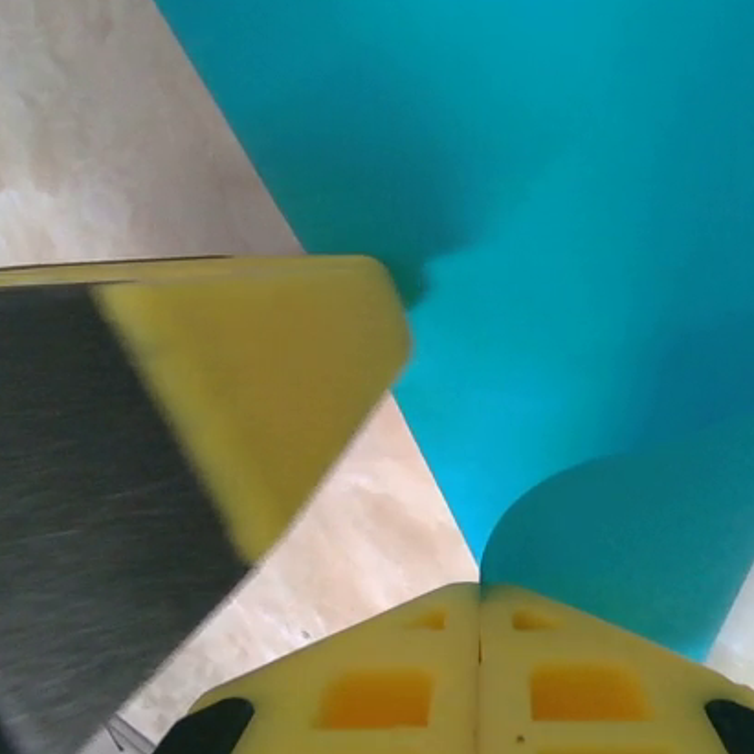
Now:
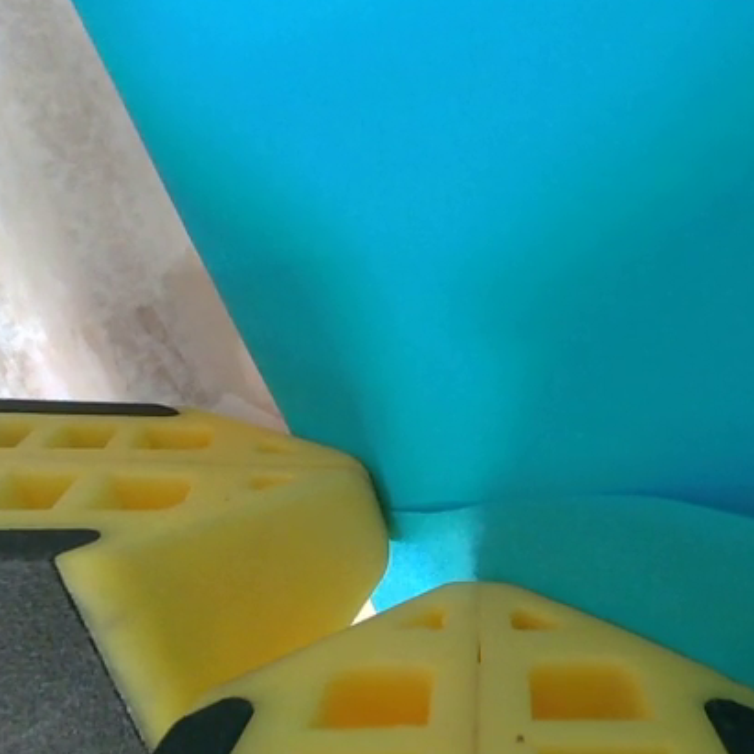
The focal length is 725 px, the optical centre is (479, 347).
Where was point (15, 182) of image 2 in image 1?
[128, 222]
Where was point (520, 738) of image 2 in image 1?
on the gripper
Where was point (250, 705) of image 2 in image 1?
on the gripper
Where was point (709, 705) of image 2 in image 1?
on the gripper
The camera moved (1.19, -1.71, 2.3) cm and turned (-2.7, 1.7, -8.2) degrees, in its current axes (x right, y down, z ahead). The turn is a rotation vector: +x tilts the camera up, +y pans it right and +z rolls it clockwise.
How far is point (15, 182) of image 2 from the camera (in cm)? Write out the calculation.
Match in image 1: (128, 222)
Lens distortion: small
With the camera's turn undone = (128, 222) rotated by (2.7, -1.7, 8.2) degrees = (122, 133)
Shift in x = 122 - 15 = 107 px
Pixels from centre = 122 - 479 = -357 px
Depth = (focal length * move right - pixels from centre * move ahead) / shift = (725 * 1.19 - (-357) * 2.3) / 107 = (862.75 - (-821.1)) / 107 = 1683.85 / 107 = 15.7 cm
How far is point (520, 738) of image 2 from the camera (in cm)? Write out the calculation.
Match in image 1: it moves with the camera, so can't triangulate
Depth ≈ 5.8 cm
